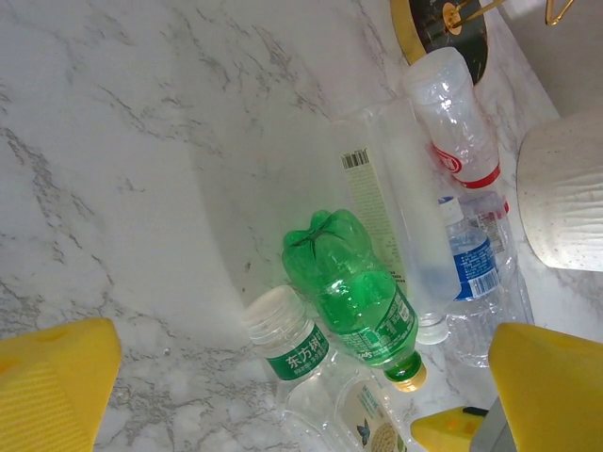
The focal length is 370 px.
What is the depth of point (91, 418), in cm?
8.5
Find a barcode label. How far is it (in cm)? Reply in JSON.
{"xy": [356, 159], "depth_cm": 28.5}
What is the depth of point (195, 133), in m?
0.242
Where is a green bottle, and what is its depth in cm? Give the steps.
Position in the image: (332, 264)
Edges: (326, 324), (396, 283)
Size in pixels = sqrt((396 - 326)**2 + (324 - 283)**2) = 81 px
Physical size ~ 5.7 cm
Depth = focal length * physical size / size in pixels = 370 * 5.7 / 81 = 26.0 cm
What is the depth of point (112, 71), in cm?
21.5
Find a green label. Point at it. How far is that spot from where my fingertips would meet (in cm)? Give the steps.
Where the fingertips would meet: pixel (303, 339), depth ~ 9.5 cm
Green label: pixel (294, 364), depth ~ 22.8 cm
Forward = object depth - fingertip depth = 22.8 - 9.5 = 13.3 cm
Right of the fingertips ~ -0.5 cm
Down from the fingertips ~ 5.7 cm
Straight-line distance = sqrt(forward**2 + right**2 + down**2) = sqrt(13.3**2 + (-0.5)**2 + 5.7**2) = 14.5 cm
